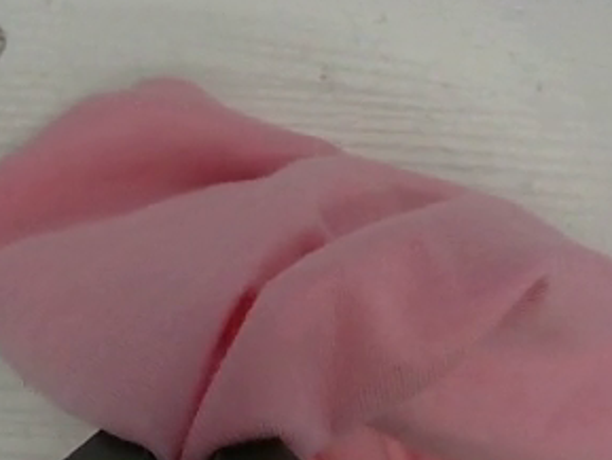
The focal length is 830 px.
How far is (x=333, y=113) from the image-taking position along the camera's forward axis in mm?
208

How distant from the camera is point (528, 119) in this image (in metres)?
0.215

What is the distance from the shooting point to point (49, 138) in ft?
0.613

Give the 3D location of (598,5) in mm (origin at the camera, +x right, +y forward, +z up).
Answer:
(72, 215, 56)

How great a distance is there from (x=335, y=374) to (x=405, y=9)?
0.345 ft

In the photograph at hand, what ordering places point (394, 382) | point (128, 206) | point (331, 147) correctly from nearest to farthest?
point (394, 382)
point (128, 206)
point (331, 147)

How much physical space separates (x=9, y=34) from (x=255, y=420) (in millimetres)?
128

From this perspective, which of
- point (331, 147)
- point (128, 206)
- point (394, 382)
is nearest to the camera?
point (394, 382)

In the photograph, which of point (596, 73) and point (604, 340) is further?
point (596, 73)

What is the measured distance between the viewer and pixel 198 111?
0.190m

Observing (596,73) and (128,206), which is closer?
(128,206)

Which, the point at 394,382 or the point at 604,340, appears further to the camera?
the point at 604,340

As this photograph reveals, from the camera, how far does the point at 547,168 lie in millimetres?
217

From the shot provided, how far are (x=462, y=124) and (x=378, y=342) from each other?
0.263 feet

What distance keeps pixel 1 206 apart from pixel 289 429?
9.8cm

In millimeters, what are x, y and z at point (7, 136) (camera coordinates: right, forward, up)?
(-73, 197, 23)

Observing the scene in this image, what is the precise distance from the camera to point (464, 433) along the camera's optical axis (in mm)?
183

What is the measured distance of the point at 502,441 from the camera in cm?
18.6

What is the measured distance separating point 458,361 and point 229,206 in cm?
5.8

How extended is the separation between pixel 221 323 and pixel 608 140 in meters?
0.131

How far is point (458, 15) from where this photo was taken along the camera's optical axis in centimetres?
21.0

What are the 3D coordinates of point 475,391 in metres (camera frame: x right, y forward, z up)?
(0.036, 0.181, -0.035)

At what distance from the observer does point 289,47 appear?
0.672ft
